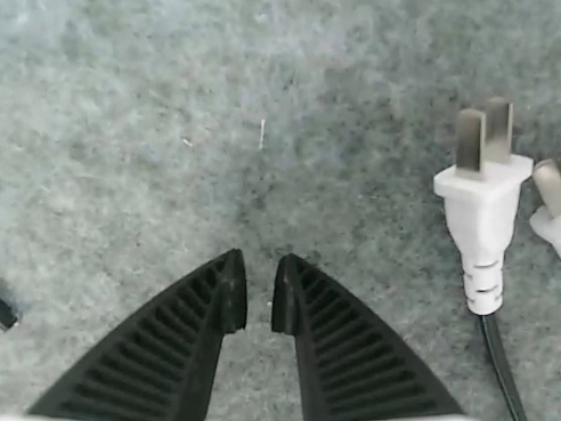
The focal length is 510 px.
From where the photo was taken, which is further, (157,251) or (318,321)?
(157,251)

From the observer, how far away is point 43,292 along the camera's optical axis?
0.429 feet

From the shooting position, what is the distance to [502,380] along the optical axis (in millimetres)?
139

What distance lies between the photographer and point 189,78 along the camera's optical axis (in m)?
0.122

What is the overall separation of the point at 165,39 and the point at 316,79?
3.7 cm

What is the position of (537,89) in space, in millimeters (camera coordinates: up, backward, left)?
(30, -127, -64)

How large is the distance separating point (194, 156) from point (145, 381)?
56 millimetres

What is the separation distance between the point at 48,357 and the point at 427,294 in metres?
0.099

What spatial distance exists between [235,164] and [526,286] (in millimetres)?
84

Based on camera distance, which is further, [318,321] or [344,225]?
[344,225]

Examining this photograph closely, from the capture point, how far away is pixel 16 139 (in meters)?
0.123

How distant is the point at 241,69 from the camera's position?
0.122 meters

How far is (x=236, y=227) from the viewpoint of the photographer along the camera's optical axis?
0.427ft

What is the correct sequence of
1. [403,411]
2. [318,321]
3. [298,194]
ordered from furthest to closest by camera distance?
1. [298,194]
2. [318,321]
3. [403,411]

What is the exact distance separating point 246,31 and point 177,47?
1.7cm

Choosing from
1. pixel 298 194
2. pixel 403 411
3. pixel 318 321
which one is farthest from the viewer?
pixel 298 194

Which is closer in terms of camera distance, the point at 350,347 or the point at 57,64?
the point at 350,347

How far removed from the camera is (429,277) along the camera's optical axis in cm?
13.5

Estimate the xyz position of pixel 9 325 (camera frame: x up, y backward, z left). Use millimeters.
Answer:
(-28, -130, 67)

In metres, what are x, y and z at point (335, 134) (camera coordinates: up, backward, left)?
(0.019, -0.127, -0.014)

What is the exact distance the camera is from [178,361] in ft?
0.305

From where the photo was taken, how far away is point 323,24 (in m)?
0.121
